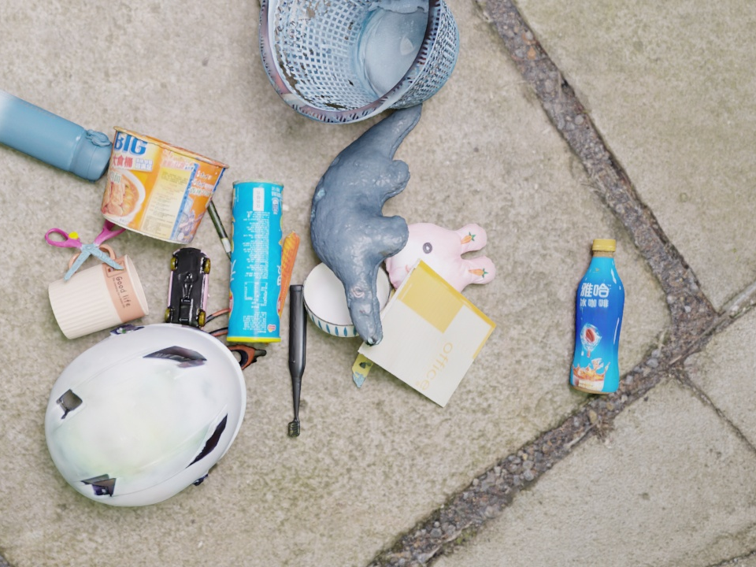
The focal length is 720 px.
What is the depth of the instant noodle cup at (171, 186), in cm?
91.0
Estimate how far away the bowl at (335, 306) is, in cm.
97.5
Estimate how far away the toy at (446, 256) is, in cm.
100.8
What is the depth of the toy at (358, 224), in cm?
94.7
